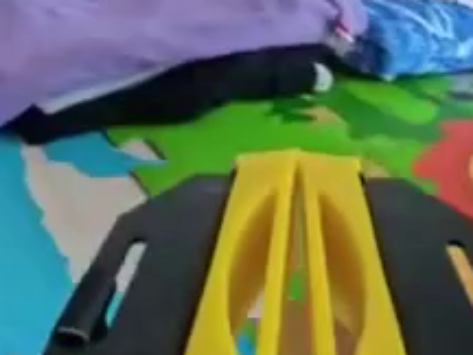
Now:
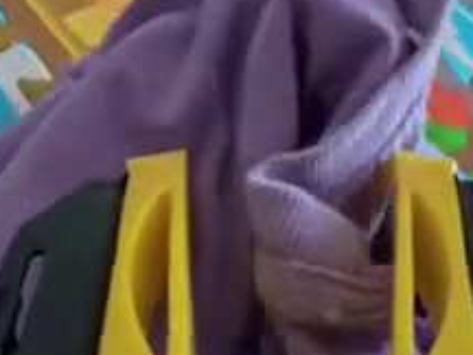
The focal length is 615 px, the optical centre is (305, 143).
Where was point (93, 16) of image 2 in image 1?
out of view
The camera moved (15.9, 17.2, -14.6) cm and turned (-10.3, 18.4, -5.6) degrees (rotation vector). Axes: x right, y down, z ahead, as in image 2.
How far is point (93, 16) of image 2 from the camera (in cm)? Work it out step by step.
Match in image 1: out of view, so can't triangulate
Estimated depth ≈ 48.2 cm
